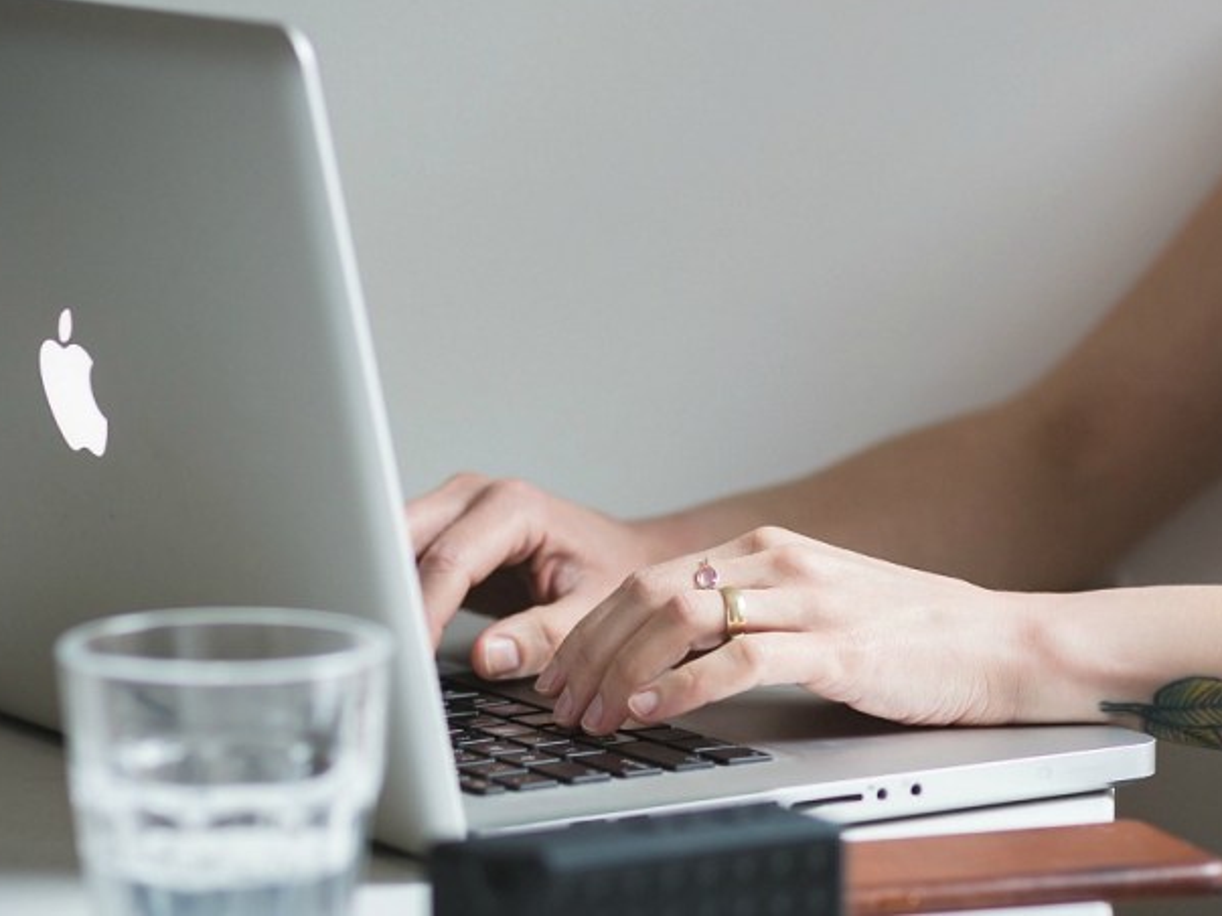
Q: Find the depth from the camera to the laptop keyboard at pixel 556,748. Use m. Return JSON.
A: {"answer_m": 1.07}
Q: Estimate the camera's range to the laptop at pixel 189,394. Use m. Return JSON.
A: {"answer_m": 0.96}
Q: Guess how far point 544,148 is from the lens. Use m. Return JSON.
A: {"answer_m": 1.51}
